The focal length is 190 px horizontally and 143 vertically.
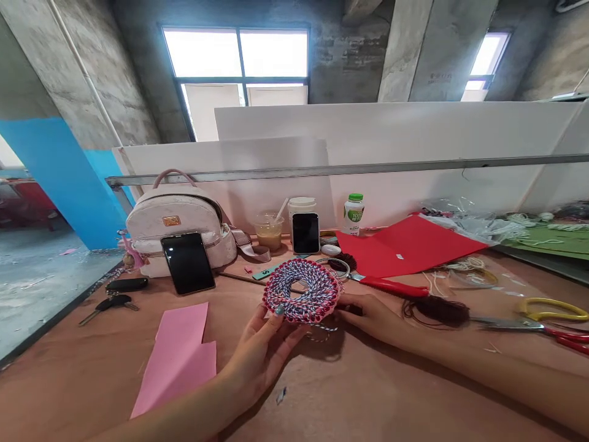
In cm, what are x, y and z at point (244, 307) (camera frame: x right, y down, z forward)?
(-9.5, 21.7, 36.4)

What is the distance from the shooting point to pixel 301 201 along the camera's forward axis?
0.538 meters

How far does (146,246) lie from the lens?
1.252 ft

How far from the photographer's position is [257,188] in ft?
2.015

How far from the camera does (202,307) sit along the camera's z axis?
1.192 ft

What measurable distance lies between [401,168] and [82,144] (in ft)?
7.300

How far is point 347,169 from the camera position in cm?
55.8

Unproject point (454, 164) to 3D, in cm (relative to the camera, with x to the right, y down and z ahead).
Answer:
(51.5, -24.2, 66.8)

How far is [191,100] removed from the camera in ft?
9.077

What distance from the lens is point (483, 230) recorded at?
591 millimetres

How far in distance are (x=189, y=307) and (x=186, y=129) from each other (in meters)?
3.855

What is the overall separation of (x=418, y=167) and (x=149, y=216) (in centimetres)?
77.8

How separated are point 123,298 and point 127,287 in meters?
0.036

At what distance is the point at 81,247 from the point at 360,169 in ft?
11.492

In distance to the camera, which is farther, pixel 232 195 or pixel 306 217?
pixel 306 217

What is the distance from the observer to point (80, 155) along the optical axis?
142.5cm

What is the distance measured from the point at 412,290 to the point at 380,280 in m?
0.059

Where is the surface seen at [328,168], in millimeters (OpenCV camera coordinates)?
(95, -198, 560)

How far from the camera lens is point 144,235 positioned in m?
0.385
